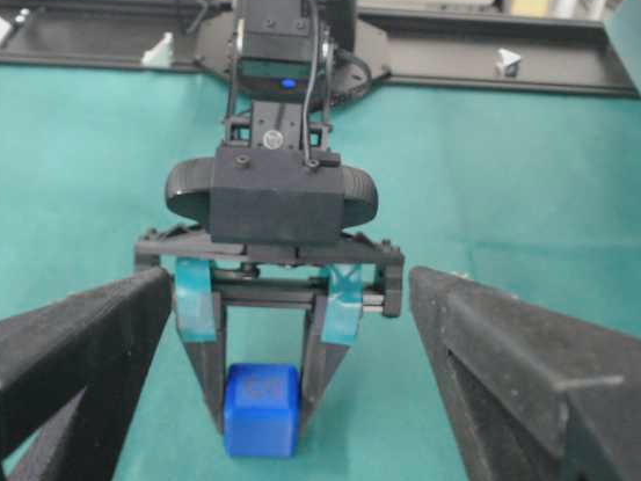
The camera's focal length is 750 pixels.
Q: Camera-to-blue block range, in meters?
A: 0.387 m
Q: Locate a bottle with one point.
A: I don't see a bottle.
